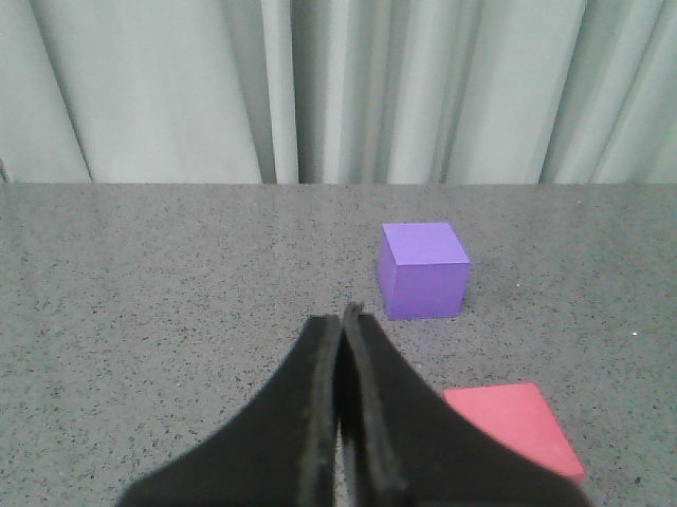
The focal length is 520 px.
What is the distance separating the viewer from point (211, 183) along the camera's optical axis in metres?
0.625

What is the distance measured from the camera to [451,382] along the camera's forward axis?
1.270ft

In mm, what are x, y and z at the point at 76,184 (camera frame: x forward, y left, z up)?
(602, 303, 53)

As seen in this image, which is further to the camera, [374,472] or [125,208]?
[125,208]

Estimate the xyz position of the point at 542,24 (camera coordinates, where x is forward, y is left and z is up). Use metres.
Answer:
(0.561, -0.218, 0.221)

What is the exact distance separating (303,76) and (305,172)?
12.1cm

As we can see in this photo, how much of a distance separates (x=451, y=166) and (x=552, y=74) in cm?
16.1

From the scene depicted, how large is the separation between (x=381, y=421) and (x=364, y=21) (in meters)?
0.550

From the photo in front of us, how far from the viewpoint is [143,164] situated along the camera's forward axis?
1.998ft

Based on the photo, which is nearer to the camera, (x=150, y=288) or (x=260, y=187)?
(x=150, y=288)

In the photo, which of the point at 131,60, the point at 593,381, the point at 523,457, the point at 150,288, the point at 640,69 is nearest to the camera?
the point at 523,457

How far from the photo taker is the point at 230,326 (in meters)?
0.426

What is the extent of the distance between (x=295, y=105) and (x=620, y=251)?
387mm

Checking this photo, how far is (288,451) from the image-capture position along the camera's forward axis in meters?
0.066

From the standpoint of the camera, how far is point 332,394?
8.6cm

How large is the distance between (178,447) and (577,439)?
0.265 meters

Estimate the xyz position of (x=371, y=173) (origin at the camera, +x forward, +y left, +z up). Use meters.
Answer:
(0.680, -0.043, 0.074)

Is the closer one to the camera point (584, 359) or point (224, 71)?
point (584, 359)

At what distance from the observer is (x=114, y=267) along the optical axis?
482 millimetres

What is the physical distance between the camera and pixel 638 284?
1.631 ft

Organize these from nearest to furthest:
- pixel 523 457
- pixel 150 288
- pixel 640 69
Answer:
pixel 523 457 < pixel 150 288 < pixel 640 69

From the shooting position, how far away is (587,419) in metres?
0.368

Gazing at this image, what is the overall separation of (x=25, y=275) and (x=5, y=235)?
0.251 ft
